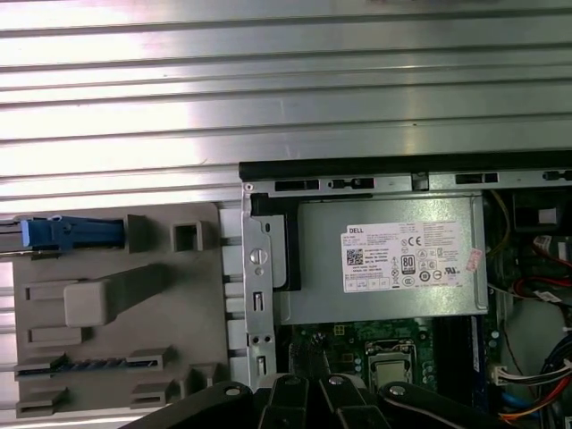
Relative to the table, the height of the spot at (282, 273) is 6.6 inches.
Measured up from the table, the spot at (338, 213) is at 6.2 inches.
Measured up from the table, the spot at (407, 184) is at 6.5 inches.
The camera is 14.9 inches above the table.
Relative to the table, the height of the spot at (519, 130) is 0.0 inches.
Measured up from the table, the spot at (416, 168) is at 6.6 inches.
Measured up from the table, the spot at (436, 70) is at 0.0 inches.
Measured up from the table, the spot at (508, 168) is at 6.6 inches.
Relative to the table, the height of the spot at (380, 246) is 6.1 inches.
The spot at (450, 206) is 6.2 inches above the table.
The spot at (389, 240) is 6.1 inches above the table.
